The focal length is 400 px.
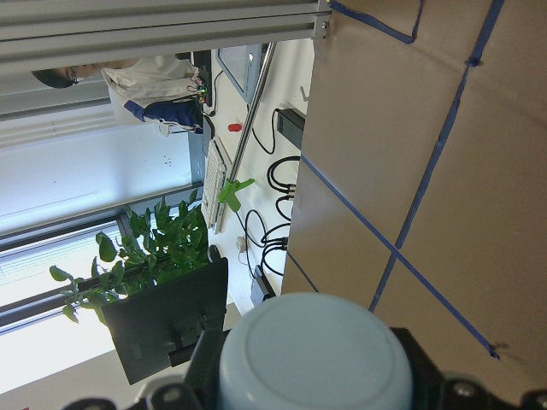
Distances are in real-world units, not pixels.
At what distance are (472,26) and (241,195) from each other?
0.91m

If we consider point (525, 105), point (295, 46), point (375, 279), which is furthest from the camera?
point (295, 46)

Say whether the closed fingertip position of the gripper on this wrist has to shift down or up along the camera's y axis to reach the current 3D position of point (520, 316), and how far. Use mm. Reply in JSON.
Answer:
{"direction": "down", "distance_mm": 51}

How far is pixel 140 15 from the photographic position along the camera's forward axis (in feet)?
1.29

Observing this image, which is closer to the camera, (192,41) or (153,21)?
(153,21)

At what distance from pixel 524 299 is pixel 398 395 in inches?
13.53

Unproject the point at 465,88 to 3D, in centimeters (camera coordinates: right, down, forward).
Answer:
(17.8, -11.0, 37.2)

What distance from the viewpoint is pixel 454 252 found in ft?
1.44

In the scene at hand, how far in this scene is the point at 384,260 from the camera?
55.3 centimetres

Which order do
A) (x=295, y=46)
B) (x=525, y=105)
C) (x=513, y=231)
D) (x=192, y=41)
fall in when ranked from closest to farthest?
(x=525, y=105)
(x=513, y=231)
(x=192, y=41)
(x=295, y=46)

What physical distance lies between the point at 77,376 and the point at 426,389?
2.75 m

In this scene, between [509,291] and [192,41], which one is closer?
[509,291]

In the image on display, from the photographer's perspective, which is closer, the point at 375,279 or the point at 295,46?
the point at 375,279

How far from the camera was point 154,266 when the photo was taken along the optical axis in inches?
117.46

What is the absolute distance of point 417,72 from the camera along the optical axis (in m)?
0.41

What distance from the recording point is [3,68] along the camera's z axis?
36.0 cm

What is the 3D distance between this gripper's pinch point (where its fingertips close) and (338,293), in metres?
0.55

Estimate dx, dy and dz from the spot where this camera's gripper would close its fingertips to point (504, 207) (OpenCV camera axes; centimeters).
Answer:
(20.3, -5.5, 21.1)

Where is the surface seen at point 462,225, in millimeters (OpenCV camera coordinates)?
(197, 21, 417)

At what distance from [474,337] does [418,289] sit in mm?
85

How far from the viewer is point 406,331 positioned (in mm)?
148

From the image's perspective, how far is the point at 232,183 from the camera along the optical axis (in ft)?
3.27

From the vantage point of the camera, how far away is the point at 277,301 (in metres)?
0.13

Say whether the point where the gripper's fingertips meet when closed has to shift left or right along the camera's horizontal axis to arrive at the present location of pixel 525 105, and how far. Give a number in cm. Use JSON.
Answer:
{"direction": "right", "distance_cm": 19.5}

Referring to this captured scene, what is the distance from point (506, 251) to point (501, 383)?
0.16 meters

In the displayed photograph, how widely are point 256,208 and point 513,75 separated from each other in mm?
835

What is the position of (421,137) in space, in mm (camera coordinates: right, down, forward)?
(160, -73, 434)
